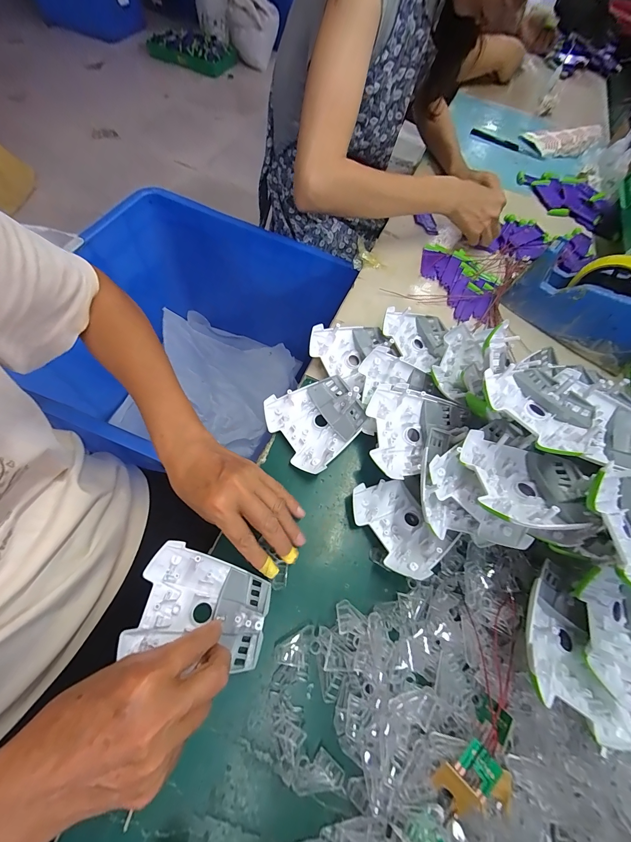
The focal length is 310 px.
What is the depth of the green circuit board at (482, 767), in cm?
23.3
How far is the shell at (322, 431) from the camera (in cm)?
36.8
